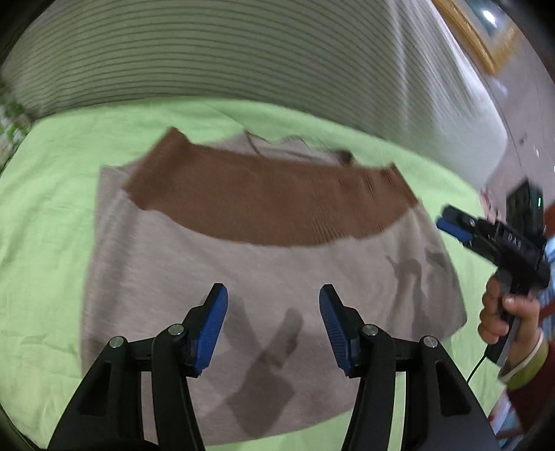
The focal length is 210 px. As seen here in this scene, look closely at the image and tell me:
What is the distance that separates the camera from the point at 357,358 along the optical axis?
0.210ft

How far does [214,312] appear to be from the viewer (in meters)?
0.094

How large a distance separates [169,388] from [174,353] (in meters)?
0.017

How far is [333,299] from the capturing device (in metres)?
0.098

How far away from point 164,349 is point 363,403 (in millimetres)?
67

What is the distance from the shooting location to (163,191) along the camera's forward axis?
17.6cm

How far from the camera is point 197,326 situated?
0.077 meters

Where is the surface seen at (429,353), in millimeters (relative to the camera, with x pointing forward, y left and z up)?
(54, -58, -45)

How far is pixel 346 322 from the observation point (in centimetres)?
8.0

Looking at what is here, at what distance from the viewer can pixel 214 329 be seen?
9.0 cm

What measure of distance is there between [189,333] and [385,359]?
0.074m

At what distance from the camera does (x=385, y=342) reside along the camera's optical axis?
64 millimetres

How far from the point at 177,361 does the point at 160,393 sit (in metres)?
0.017

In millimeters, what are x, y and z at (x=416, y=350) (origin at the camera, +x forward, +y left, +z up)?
(62, -57, -48)

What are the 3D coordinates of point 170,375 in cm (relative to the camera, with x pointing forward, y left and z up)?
(5.0, 3.3, -4.5)

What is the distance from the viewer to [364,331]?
7.2 cm
